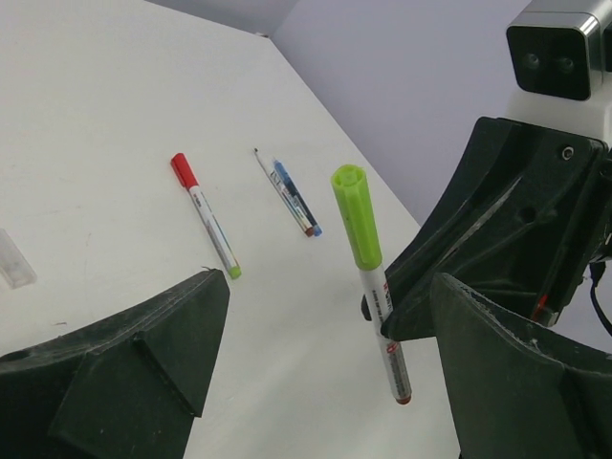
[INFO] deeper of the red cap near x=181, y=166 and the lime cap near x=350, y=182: red cap
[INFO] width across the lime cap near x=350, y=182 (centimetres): 1.1
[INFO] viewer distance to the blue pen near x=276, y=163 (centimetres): 53.5
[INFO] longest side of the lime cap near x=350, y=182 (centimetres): 4.2
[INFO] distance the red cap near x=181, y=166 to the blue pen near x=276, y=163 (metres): 0.155
